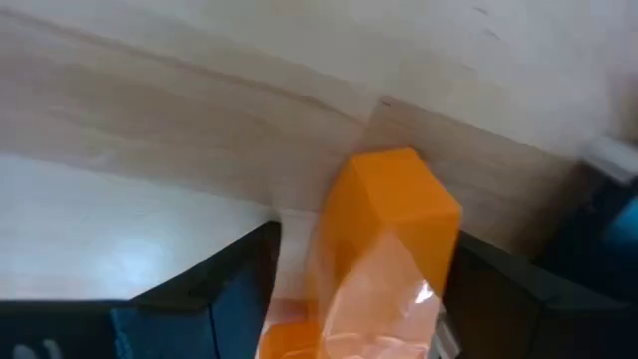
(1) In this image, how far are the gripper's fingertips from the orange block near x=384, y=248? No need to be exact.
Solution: about 0.04 m
